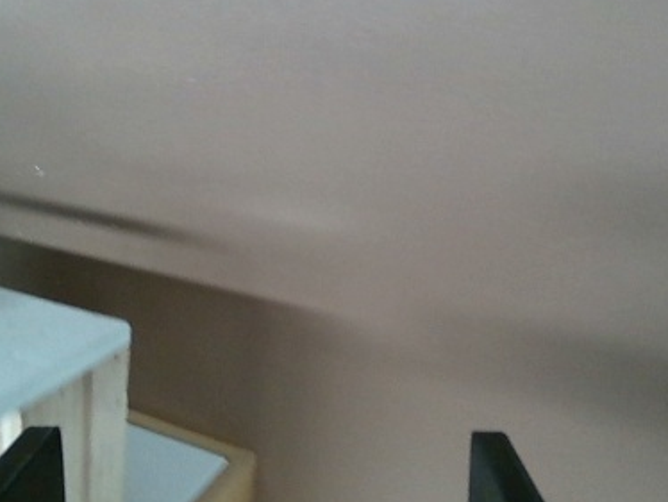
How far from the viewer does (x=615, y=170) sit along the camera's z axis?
307mm

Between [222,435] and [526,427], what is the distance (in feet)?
0.58

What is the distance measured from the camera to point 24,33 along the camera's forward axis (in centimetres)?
39.1

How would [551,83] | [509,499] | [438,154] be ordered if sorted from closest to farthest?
[509,499] → [551,83] → [438,154]

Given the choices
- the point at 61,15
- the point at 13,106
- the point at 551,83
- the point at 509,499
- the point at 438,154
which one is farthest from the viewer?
the point at 13,106

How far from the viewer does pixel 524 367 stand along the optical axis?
1.140 feet

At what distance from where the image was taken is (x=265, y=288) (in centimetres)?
38.4

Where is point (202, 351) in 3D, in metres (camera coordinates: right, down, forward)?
(-0.077, 0.058, 0.410)

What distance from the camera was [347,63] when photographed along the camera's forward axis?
0.33 metres

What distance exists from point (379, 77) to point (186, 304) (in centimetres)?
17.4

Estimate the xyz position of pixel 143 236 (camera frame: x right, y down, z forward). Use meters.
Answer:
(-0.111, -0.009, 0.402)

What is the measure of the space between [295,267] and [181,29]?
0.461 ft

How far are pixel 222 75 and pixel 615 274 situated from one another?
0.22 m

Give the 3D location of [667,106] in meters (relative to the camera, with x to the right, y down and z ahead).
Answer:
(0.142, -0.062, 0.293)

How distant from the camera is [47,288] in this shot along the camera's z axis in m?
0.44

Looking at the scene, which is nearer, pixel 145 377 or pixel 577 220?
pixel 577 220

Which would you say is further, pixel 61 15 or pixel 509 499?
pixel 61 15

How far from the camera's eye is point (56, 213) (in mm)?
419

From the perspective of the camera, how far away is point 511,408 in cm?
35.6

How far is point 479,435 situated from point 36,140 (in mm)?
351

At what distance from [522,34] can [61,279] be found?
1.009 feet

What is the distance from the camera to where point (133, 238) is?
0.40 m

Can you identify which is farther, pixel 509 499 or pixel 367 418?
pixel 367 418
